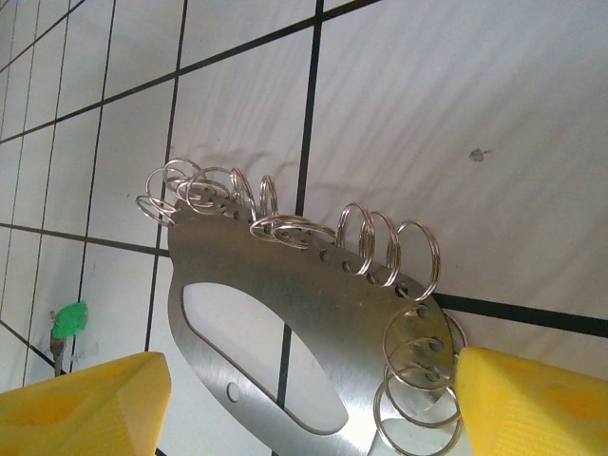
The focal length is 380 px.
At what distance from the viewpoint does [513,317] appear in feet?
0.31

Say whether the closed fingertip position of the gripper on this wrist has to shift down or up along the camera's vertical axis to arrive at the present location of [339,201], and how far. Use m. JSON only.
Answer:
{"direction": "up", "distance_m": 0.045}

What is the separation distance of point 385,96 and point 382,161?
22 mm

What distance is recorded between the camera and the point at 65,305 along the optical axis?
0.931ft

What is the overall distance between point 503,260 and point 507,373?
0.03 m

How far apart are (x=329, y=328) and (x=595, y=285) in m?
0.07

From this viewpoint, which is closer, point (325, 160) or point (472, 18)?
point (472, 18)

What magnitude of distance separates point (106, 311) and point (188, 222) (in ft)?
0.33

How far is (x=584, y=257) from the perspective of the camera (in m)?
0.09

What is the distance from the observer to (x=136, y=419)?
78 millimetres

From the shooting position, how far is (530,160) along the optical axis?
0.313ft

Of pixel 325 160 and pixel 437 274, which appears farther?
pixel 325 160

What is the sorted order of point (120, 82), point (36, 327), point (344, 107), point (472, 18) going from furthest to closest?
point (36, 327)
point (120, 82)
point (344, 107)
point (472, 18)

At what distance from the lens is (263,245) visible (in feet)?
0.50

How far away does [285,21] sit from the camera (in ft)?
0.52

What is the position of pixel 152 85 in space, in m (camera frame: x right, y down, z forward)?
(-0.092, -0.090, 0.227)

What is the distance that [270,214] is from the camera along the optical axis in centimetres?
15.1

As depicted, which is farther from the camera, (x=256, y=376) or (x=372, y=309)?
(x=256, y=376)

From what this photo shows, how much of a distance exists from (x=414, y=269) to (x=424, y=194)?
0.90 inches

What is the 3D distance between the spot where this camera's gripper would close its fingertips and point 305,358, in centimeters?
4.4

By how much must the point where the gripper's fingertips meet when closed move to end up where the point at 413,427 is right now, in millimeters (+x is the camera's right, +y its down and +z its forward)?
(30, 22, 15)

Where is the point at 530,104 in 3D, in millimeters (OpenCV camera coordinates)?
(59, -33, 97)

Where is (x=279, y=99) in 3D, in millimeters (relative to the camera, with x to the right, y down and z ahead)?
(-10, -55, 155)

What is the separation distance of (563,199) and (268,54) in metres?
0.13

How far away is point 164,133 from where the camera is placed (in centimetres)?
21.2

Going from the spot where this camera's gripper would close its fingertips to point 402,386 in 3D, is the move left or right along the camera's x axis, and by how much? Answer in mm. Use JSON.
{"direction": "right", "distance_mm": 27}

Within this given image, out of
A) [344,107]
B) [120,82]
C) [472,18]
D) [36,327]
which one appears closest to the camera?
[472,18]
